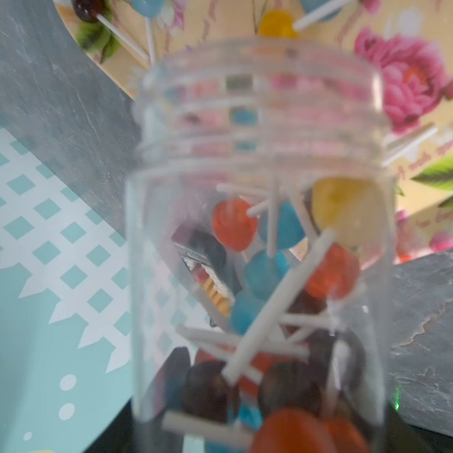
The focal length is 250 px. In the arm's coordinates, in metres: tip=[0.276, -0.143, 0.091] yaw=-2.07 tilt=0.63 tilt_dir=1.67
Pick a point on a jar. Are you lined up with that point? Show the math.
Jar: pixel (304, 397)
Spot straight below the gripper: (329, 220)
Error right in the picture ≈ 0.017 m (as if seen from straight overhead; perspective puts the point's pixel left of the landing spot)
Error up in the picture ≈ 0.041 m (as if seen from straight overhead; perspective puts the point's pixel below the landing spot)
Picture right, in the arm's axes = (cos(yaw), sin(yaw)) = (cos(-2.07), sin(-2.07)) = (-0.479, -0.878)
Picture up, in the arm's axes = (-sin(yaw), cos(yaw)) = (0.878, -0.479)
Move = error right × picture right + error up × picture up = 0.017 × (-0.479, -0.878) + 0.041 × (0.878, -0.479) = (0.028, -0.035) m
Target = tip + move = (0.276, -0.143) + (0.028, -0.035) = (0.304, -0.178) m
Length of the move = √(0.028² + (-0.035)²) = 0.045 m
Lined up (within 0.02 m)? 0.045 ≥ 0.02, so no
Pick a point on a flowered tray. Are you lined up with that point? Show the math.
Flowered tray: pixel (452, 51)
Spot straight below the gripper: (329, 220)
Error right in the picture ≈ 0.021 m
Error up in the picture ≈ 0.082 m
Picture right, in the arm's axes = (cos(yaw), sin(yaw)) = (cos(-2.07), sin(-2.07)) = (-0.479, -0.878)
Picture up, in the arm's axes = (-sin(yaw), cos(yaw)) = (0.878, -0.479)
Move = error right × picture right + error up × picture up = 0.021 × (-0.479, -0.878) + 0.082 × (0.878, -0.479) = (0.062, -0.058) m
Target = tip + move = (0.276, -0.143) + (0.062, -0.058) = (0.338, -0.201) m
Length of the move = √(0.062² + (-0.058)²) = 0.085 m
Lined up (within 0.02 m)? 0.085 ≥ 0.02, so no
